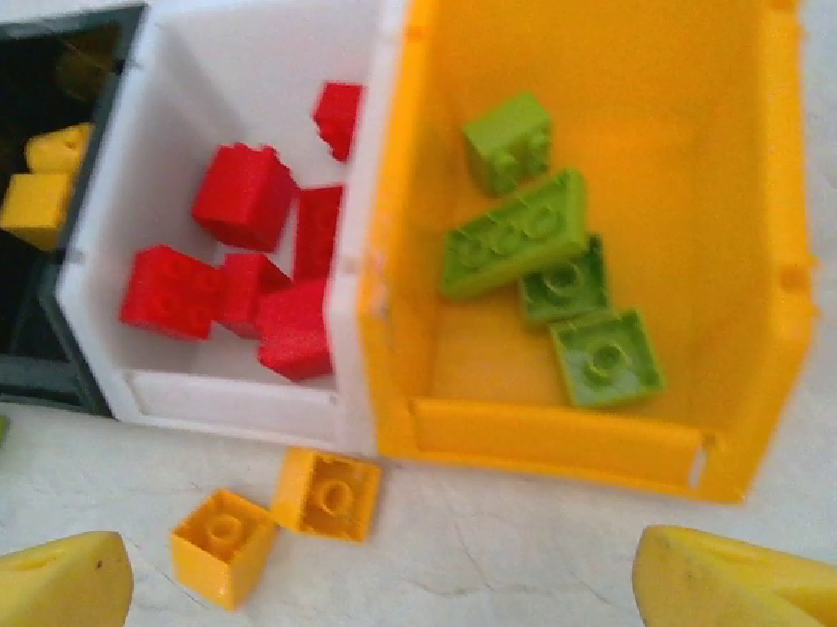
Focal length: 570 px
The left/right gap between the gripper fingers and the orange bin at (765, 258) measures 104 millimetres to the right.
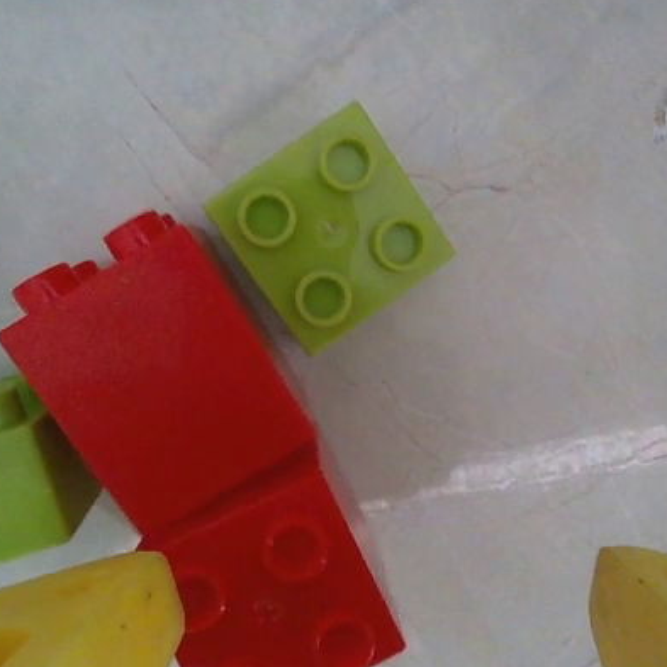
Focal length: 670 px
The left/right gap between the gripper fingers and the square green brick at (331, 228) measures 7 millimetres to the left.
